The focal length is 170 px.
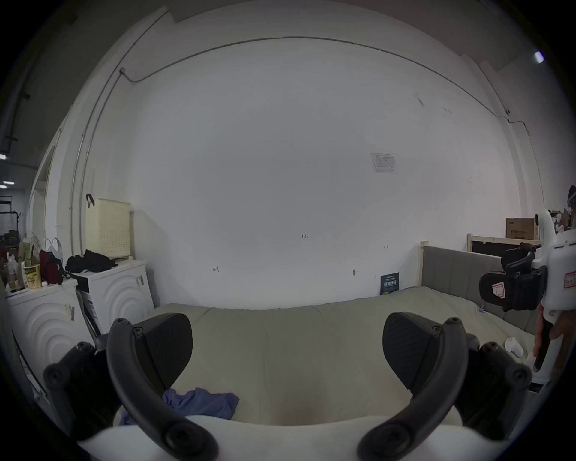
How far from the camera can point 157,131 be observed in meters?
1.106

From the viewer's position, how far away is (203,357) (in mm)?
533

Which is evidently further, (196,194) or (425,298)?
(196,194)

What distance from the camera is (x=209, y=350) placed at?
0.586m

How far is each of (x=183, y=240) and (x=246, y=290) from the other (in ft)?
1.992

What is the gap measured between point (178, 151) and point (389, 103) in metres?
1.908

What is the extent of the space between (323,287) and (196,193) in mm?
1132

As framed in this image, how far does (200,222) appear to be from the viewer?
1123 millimetres

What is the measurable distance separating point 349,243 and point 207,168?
1.157 meters

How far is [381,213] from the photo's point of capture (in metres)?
1.125

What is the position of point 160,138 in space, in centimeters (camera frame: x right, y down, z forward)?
(-116.6, -84.3, 110.9)

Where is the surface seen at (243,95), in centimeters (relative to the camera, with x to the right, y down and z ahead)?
(-37.3, -113.5, 110.4)

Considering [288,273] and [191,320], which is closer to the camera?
[191,320]

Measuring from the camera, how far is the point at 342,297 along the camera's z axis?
1125 mm

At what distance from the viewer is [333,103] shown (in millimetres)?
1111

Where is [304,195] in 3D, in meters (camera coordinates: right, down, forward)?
(0.112, -0.241, 1.122)

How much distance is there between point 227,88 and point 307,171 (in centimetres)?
109.1

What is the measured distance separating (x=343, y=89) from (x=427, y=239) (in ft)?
4.848

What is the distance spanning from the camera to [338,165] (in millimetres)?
1121

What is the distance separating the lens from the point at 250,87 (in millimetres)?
1104
